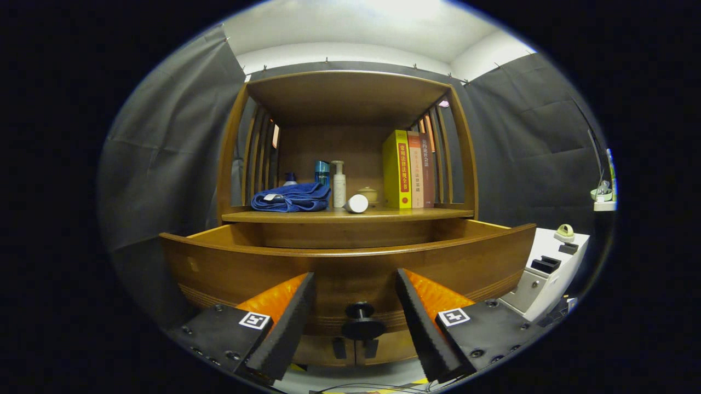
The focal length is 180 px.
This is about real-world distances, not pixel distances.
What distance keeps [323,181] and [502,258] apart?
0.586m

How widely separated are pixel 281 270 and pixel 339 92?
552 mm

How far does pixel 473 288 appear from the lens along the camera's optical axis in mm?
157

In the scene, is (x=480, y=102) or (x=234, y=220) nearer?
(x=234, y=220)

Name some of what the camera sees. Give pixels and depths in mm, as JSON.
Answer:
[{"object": "folded blue towel", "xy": [293, 198], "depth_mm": 410}, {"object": "drawer", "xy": [230, 263], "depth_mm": 141}, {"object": "white pump bottle", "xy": [339, 185], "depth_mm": 650}, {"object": "countertop", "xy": [306, 217], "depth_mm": 317}]

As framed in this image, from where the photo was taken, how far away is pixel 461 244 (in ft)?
0.507

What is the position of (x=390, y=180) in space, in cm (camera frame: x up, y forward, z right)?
(9.7, 61.9, 12.4)

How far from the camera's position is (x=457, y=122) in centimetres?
37.8

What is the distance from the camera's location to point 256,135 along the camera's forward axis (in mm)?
474

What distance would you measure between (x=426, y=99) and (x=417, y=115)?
122 mm

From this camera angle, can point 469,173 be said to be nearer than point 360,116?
Yes

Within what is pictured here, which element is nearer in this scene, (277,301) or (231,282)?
(277,301)

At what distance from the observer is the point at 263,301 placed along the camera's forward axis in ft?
0.294

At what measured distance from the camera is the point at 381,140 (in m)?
0.713

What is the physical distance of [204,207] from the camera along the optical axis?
80.4 cm

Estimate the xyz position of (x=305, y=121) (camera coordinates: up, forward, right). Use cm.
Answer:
(38.8, 63.9, -20.2)

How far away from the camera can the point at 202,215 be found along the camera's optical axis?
2.592 ft

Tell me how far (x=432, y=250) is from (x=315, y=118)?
2.240 feet
